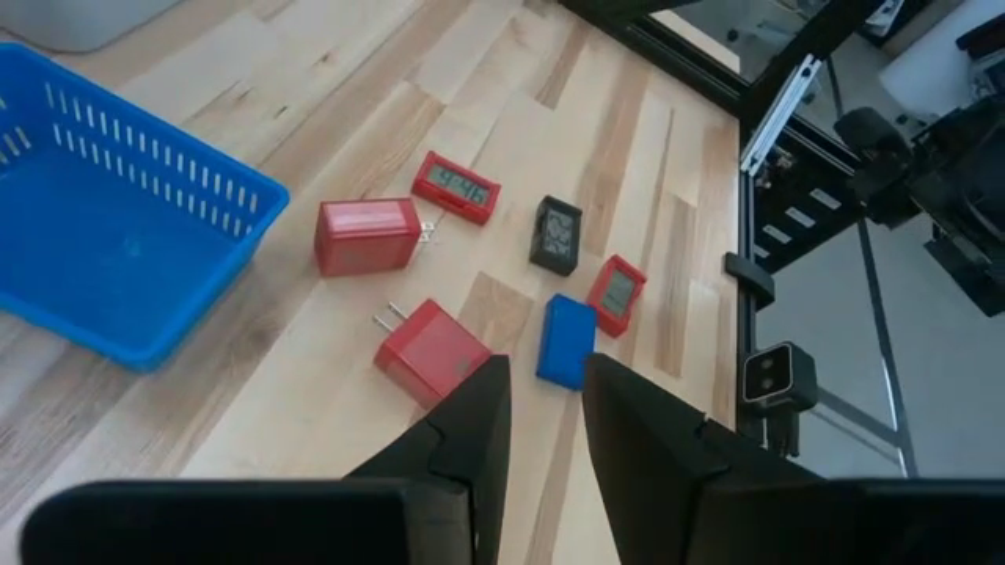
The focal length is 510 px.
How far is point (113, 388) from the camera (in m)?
0.243
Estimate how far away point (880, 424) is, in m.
2.028
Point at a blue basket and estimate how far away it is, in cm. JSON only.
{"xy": [137, 214], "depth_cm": 28.5}
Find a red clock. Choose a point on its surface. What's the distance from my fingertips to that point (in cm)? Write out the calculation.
Where the fingertips would meet: pixel (553, 376), depth ~ 11.0 cm
Red clock: pixel (448, 185), depth ~ 38.6 cm
Forward = object depth - fingertip depth = 38.6 - 11.0 = 27.6 cm
Right of the fingertips ~ -5.4 cm
Down from the fingertips ~ -9.6 cm
Straight-line distance = sqrt(forward**2 + right**2 + down**2) = sqrt(27.6**2 + (-5.4)**2 + (-9.6)**2) = 29.7 cm
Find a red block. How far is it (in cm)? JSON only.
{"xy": [368, 233], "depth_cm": 29.6}
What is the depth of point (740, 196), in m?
0.586
